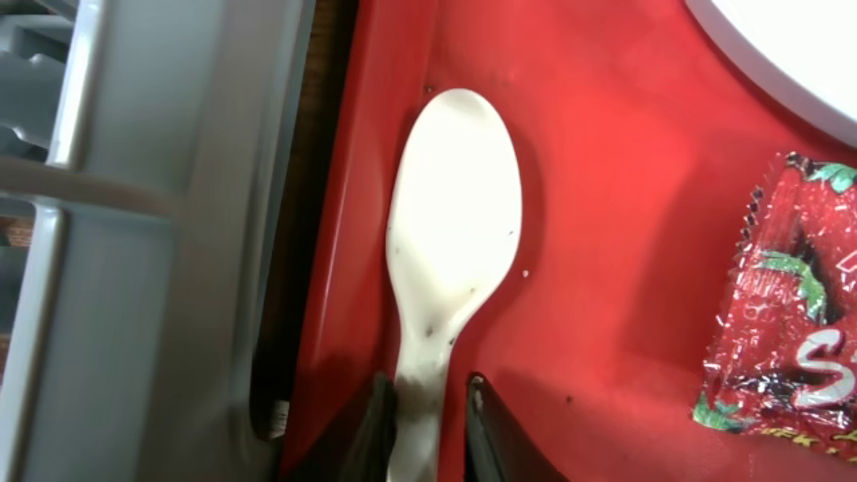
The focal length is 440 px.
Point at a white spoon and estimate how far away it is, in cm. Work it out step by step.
Pixel: (453, 229)
Opposite edges: (391, 285), (500, 285)
Size in pixels = 500 - 391 = 109 px
Real size: about 2.5 cm
Distance = focal length * real size / size in pixels = 440 * 2.5 / 109 = 10.1 cm
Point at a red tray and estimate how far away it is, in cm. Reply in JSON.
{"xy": [604, 201], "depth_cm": 10.2}
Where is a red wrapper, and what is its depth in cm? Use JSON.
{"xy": [785, 315], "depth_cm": 8.1}
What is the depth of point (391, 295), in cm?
11.0
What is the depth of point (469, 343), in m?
0.105
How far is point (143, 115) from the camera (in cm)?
6.5
